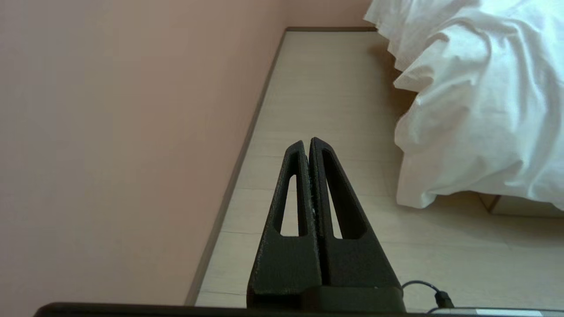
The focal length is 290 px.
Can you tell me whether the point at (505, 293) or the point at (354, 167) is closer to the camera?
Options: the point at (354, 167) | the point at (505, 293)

the point at (505, 293)

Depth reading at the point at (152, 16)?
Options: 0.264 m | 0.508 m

0.508 m

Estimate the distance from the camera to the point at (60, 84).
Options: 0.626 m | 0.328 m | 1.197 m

0.328 m

